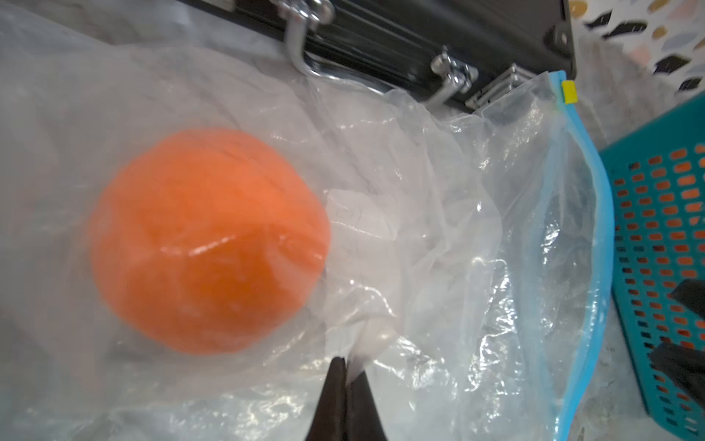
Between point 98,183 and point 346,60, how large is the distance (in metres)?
0.14

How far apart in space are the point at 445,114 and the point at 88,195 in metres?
0.22

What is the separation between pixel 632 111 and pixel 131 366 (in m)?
0.61

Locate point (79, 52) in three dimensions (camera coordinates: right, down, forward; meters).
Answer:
(-0.126, -0.078, 0.116)

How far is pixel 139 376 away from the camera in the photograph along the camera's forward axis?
4.32 inches

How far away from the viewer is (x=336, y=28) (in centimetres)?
13.1

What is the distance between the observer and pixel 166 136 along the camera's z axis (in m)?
0.12

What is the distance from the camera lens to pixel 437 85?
0.17m

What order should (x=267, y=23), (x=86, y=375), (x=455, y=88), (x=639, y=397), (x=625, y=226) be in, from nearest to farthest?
(x=86, y=375) < (x=267, y=23) < (x=455, y=88) < (x=625, y=226) < (x=639, y=397)

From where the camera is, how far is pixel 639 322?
0.829 feet

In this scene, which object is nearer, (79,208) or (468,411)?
(79,208)

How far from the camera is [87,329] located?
0.10 meters

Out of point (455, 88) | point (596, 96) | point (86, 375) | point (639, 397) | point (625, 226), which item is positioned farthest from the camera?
point (596, 96)

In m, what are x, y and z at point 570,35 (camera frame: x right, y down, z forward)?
(0.157, -0.129, 0.176)

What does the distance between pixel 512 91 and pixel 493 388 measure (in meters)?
0.20

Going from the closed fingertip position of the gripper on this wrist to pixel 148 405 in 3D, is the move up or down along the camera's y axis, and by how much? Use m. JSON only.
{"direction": "down", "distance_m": 0.023}

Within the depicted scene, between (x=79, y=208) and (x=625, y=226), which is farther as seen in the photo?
(x=625, y=226)

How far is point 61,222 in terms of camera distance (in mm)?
106

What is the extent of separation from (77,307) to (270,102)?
129mm

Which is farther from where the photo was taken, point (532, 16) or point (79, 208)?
point (532, 16)

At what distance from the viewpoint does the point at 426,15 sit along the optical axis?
0.13 m

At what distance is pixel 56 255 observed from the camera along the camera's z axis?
0.10 m

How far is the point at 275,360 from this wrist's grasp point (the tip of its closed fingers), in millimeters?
56

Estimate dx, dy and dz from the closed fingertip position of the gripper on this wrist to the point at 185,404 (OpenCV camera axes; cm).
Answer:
(-7.7, 2.7, 2.1)

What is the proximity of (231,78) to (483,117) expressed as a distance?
175 mm

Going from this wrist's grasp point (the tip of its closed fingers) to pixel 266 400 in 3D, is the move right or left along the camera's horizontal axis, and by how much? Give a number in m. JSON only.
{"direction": "left", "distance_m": 0.043}

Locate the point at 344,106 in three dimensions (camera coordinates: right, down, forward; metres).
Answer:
(-0.002, -0.075, 0.161)
